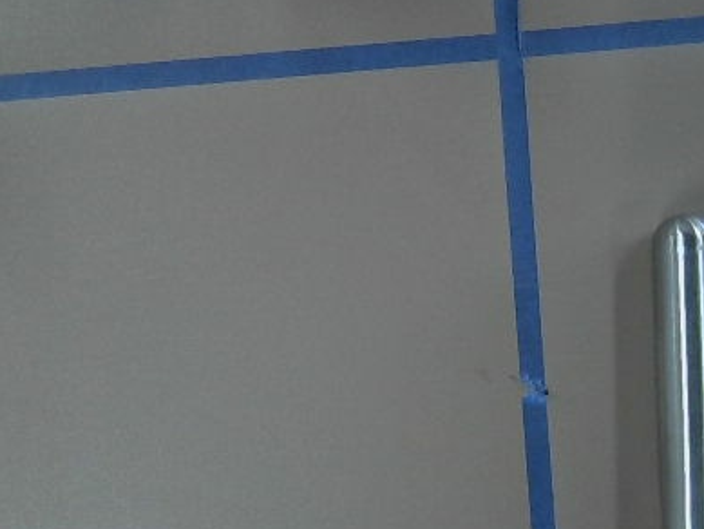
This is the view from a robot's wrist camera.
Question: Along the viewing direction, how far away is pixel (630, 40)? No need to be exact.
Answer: Around 0.32 m.

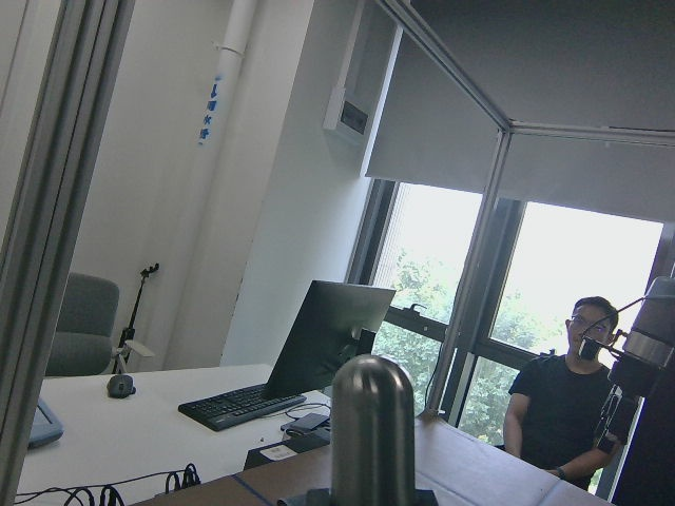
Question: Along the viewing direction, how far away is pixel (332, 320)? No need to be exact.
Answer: Around 1.30 m.

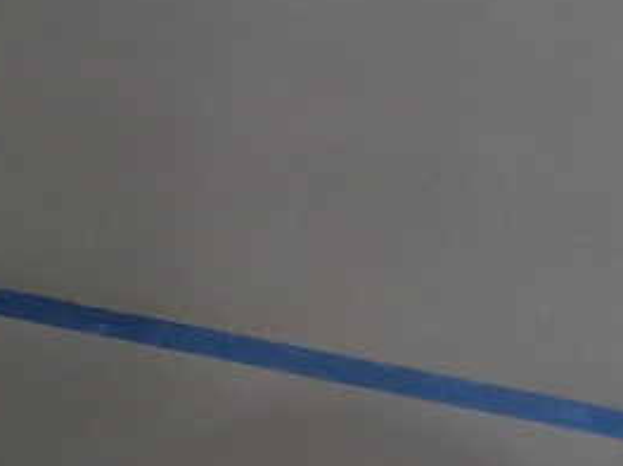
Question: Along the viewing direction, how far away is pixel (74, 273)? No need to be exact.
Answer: Around 0.39 m.

